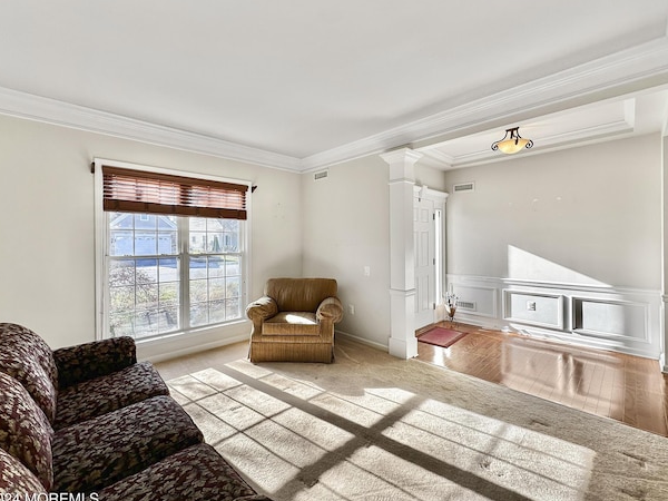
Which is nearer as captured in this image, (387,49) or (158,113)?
(387,49)

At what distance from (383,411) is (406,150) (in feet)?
8.86

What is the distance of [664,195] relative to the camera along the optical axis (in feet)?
10.9

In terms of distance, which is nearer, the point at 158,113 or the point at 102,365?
the point at 102,365

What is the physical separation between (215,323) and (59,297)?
165 centimetres

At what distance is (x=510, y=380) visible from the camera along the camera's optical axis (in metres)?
3.16

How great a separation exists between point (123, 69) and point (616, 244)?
545 centimetres

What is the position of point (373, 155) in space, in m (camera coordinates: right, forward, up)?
(0.50, 4.11, 1.22)

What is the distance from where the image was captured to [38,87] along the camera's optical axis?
8.74ft

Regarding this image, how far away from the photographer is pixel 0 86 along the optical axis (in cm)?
264

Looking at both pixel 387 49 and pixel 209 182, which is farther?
pixel 209 182

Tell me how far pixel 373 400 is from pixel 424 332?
2.30 m

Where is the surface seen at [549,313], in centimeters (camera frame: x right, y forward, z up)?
(298, 444, -87)

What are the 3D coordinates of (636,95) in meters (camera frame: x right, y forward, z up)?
(2.18, 2.35, 1.12)

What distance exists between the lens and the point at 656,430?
2299mm

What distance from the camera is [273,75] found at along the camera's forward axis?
2.53 m

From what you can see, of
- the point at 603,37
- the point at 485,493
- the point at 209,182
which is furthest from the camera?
the point at 209,182

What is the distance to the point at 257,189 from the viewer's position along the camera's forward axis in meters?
4.53

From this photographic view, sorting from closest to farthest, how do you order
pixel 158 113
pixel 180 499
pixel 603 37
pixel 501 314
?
pixel 180 499, pixel 603 37, pixel 158 113, pixel 501 314

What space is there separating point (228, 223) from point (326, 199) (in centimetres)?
143

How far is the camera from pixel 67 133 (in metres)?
3.08

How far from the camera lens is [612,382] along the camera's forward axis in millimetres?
3091

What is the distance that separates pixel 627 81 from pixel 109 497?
3.77m
